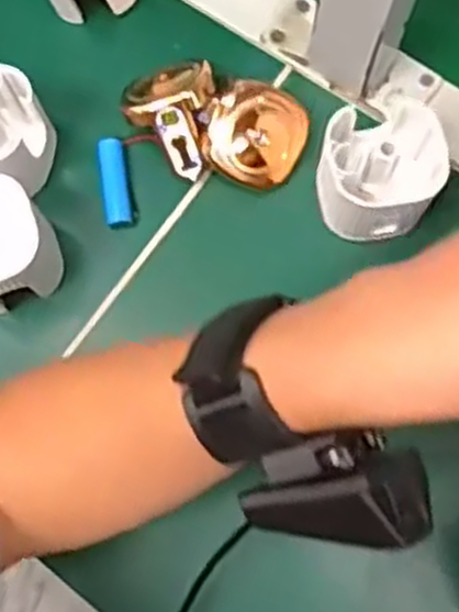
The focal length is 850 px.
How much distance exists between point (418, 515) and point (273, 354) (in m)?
0.07

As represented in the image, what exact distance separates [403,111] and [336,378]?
200 mm

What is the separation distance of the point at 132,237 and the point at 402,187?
0.15m

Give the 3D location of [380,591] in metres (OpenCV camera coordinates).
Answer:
(0.073, 0.138, 0.446)

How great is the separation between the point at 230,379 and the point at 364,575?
0.21 m

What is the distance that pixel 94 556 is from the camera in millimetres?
429

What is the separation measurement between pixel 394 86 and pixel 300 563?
0.26 metres

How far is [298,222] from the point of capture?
50.8 cm

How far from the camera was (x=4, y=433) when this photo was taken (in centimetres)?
35.2

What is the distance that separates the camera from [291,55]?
1.601 ft

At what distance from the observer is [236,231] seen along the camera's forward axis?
505 mm

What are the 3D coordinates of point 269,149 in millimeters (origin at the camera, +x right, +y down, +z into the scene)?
(22, -85, 459)

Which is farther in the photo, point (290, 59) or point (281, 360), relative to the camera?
point (290, 59)

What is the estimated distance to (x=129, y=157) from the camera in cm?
47.1

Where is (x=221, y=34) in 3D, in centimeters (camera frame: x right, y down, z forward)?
(-0.5, -16.5, 50.4)

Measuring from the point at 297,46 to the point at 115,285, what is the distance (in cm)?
17.4

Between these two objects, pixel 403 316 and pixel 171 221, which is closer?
pixel 403 316

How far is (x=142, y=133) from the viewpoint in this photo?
47.1cm

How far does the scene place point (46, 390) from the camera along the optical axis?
13.84 inches

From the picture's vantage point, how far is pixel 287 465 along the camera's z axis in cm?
31.5
